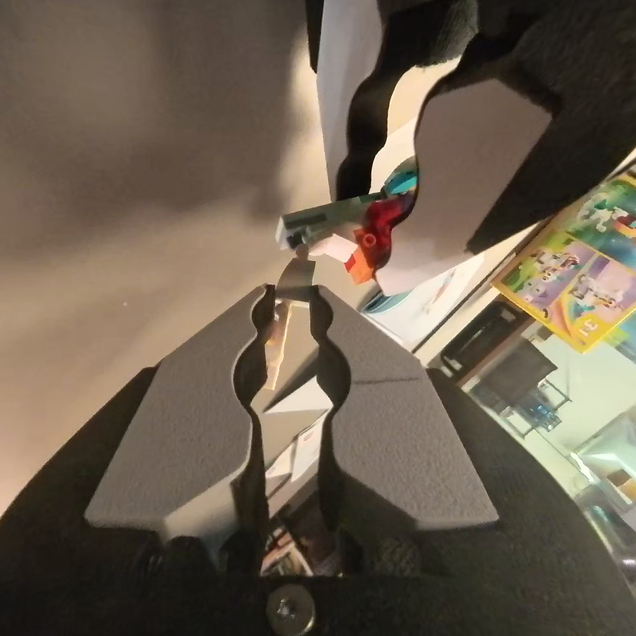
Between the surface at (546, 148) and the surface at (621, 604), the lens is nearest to the surface at (621, 604).
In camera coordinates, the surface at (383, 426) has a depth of 8.1cm.
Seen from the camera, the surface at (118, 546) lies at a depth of 5.9cm.
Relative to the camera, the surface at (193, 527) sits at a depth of 6.4cm.
